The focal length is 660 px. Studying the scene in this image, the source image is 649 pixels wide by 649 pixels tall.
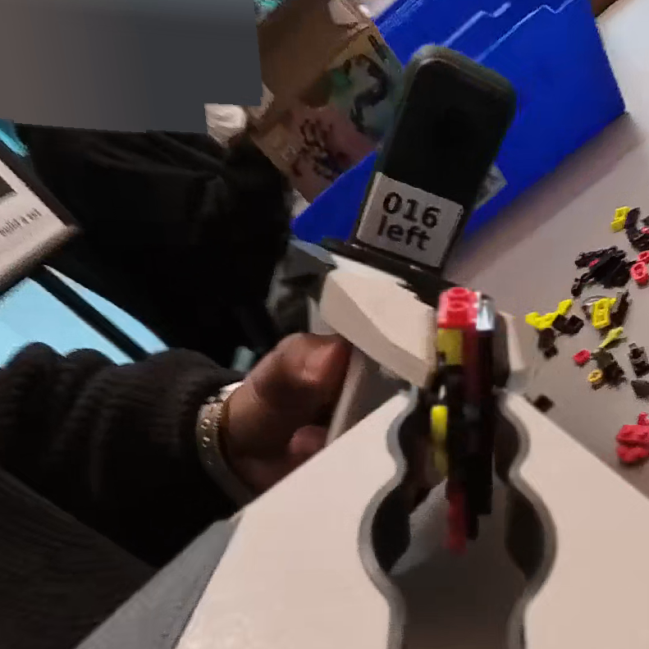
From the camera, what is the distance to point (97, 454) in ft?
1.22

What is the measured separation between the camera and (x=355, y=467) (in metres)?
0.10

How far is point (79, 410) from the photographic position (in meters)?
0.39

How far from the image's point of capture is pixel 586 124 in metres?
0.54

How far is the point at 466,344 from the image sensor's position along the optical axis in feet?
0.43

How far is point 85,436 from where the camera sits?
38.0 cm

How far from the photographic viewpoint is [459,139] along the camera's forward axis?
279 mm

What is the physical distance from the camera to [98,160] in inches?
45.02
